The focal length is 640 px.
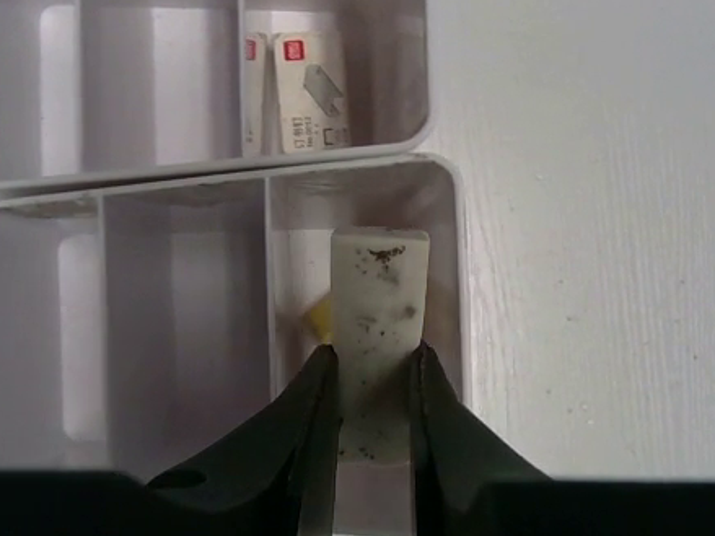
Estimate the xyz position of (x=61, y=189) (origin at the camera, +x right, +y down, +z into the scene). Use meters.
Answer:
(-0.090, -0.024, 0.203)

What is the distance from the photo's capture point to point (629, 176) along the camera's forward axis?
29.9 cm

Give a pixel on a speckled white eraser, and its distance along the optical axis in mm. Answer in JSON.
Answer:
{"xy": [373, 321], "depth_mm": 137}

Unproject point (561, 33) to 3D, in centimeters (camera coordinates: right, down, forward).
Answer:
(9.7, -11.2, 30.0)

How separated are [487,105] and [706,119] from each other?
11.1cm

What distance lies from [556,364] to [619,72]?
0.144 m

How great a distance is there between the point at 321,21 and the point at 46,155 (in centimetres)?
13.1

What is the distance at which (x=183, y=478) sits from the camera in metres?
0.077

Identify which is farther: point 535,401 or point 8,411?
point 535,401

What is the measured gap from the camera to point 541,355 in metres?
0.292

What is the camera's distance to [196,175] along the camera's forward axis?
182 millimetres

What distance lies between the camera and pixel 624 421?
0.293m

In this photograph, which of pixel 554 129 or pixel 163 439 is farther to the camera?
pixel 554 129

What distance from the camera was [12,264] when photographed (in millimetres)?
236

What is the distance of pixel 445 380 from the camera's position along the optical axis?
11.8cm

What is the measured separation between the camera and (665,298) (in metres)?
0.297

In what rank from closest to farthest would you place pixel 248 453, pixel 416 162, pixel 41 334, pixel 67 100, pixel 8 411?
pixel 248 453, pixel 416 162, pixel 8 411, pixel 41 334, pixel 67 100

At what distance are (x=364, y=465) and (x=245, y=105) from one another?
0.101 m
